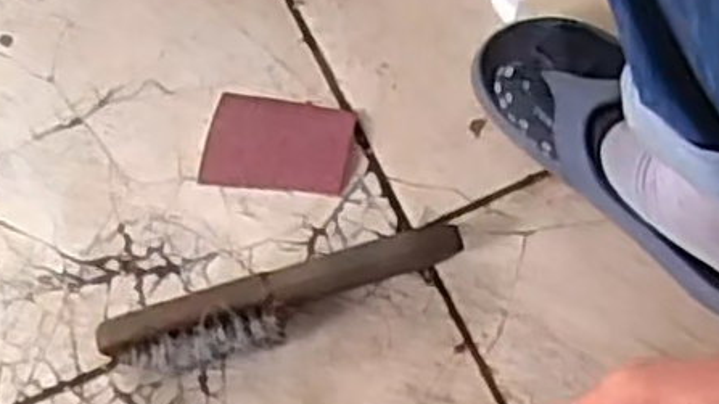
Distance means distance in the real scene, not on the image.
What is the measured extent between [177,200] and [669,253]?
1.071 feet

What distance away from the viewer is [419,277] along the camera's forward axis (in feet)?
2.28

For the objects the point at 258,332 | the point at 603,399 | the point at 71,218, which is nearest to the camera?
the point at 603,399

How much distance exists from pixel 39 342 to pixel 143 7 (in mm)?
263

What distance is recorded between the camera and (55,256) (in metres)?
0.72

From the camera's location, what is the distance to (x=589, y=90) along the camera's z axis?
672 millimetres

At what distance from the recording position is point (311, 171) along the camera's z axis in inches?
28.69

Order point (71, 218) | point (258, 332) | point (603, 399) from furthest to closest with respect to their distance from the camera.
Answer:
point (71, 218)
point (258, 332)
point (603, 399)

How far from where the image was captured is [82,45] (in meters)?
0.78

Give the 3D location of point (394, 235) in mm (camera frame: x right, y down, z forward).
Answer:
(23, 22, 684)

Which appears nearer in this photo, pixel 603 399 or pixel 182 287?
pixel 603 399

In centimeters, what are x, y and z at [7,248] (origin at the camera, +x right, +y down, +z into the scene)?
(-24.1, 3.2, 72.2)

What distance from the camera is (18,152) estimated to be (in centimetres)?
75.0

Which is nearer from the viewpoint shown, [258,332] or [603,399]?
[603,399]

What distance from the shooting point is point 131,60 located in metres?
0.77

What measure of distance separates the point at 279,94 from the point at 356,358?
0.664ft

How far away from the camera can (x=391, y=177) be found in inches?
28.60

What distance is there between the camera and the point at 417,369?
67.1 centimetres

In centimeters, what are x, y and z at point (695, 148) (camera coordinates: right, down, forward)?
(16.4, -2.6, 52.0)

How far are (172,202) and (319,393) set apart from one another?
0.17m

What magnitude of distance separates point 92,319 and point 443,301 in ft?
0.76

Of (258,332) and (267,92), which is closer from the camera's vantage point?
(258,332)

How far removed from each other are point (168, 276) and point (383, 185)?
157 millimetres
